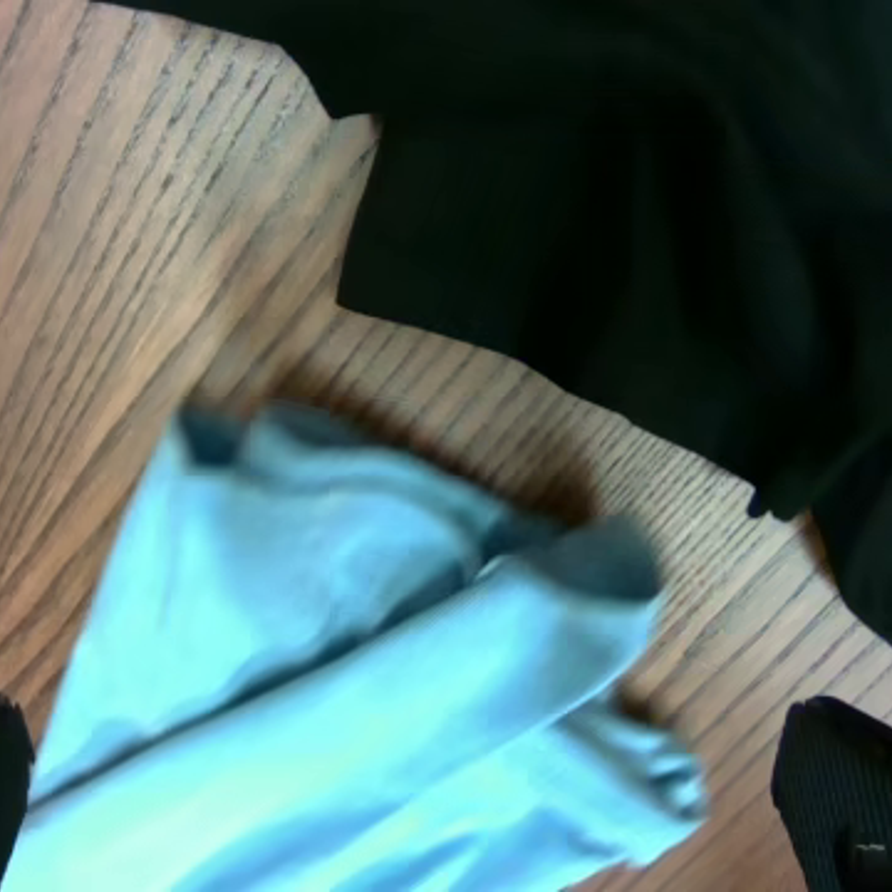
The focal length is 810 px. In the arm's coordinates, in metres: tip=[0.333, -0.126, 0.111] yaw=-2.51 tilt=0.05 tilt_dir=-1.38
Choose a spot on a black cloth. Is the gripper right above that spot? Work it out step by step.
Black cloth: at (813, 219)
Going straight down, the gripper lands at: (394, 407)
Offset right in the image ≈ 0.083 m
Offset up in the image ≈ 0.051 m
Image right, in the arm's axes = (cos(yaw), sin(yaw)) = (cos(-2.51), sin(-2.51)) = (-0.807, -0.590)
Image up, in the arm's axes = (-sin(yaw), cos(yaw)) = (0.590, -0.807)
Move = offset right * image right + offset up * image up = 0.083 * (-0.807, -0.590) + 0.051 * (0.590, -0.807) = (-0.037, -0.090) m
Goal = tip + move = (0.333, -0.126) + (-0.037, -0.090) = (0.296, -0.216) m
Distance to move = sqrt((-0.037)^2 + (-0.090)^2) = 0.097 m
Lined up (within 0.02 m)? 0.097 >= 0.02, so no
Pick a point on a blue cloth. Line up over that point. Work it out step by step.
Blue cloth: at (340, 727)
Going straight down, the gripper lands at: (394, 407)
Offset right in the image ≈ -0.015 m
Offset up in the image ≈ -0.085 m
Image right, in the arm's axes = (cos(yaw), sin(yaw)) = (cos(-2.51), sin(-2.51)) = (-0.807, -0.590)
Image up, in the arm's axes = (-sin(yaw), cos(yaw)) = (0.590, -0.807)
Move = offset right * image right + offset up * image up = -0.015 * (-0.807, -0.590) + (-0.085) * (0.590, -0.807) = (-0.038, 0.077) m
Goal = tip + move = (0.333, -0.126) + (-0.038, 0.077) = (0.295, -0.049) m
Distance to move = sqrt((-0.038)^2 + 0.077^2) = 0.086 m
Lined up to begin with (within 0.02 m)? 0.086 >= 0.02, so no
